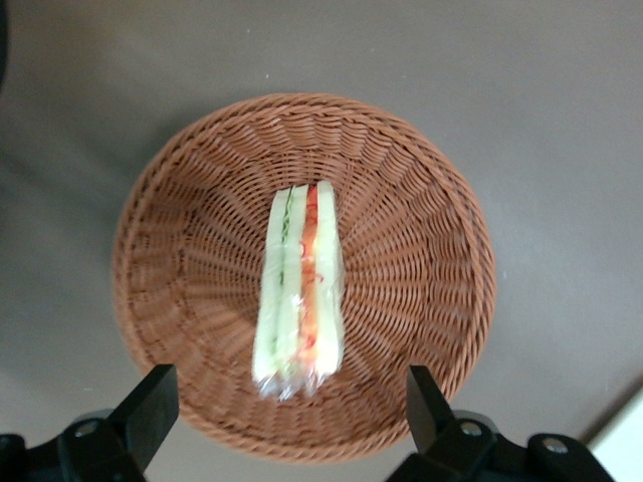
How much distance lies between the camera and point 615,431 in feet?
1.196

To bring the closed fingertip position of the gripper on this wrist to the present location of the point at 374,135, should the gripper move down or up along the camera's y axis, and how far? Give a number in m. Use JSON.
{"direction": "up", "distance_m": 0.133}

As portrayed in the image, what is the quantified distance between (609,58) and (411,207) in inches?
7.68

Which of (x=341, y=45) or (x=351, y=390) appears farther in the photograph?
(x=351, y=390)

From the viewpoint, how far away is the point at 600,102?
316 mm

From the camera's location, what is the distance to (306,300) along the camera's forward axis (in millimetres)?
245

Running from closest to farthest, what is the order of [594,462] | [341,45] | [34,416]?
[594,462]
[341,45]
[34,416]

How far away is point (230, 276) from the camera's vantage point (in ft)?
1.115

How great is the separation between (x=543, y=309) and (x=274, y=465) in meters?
0.298

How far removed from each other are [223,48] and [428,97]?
6.82 inches

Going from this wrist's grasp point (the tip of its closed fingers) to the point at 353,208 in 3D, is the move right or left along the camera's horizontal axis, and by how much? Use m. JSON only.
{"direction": "right", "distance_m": 0.036}

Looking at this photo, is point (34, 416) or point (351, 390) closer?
point (351, 390)

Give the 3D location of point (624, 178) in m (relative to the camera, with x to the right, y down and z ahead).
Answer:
(0.253, -0.057, 0.326)

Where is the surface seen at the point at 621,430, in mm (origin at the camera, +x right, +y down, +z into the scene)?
(278, 172, 364)

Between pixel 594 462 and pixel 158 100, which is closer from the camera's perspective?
pixel 594 462

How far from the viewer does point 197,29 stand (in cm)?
31.6

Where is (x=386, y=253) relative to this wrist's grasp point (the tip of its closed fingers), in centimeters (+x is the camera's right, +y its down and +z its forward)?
(6.4, -4.6, 16.4)

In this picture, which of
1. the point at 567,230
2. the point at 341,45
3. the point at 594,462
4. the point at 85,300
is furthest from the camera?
the point at 85,300

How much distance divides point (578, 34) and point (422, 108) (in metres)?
0.132

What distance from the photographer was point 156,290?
1.065 feet

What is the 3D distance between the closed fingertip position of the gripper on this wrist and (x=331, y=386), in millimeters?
203

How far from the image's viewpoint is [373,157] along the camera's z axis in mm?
307

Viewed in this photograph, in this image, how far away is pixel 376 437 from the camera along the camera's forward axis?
0.314 metres

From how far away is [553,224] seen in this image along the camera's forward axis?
13.20 inches

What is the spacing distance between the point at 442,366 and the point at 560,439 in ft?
0.729

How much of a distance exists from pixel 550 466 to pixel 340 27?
32.1 cm

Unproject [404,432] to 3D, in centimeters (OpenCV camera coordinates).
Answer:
(6.4, 14.9, 31.1)
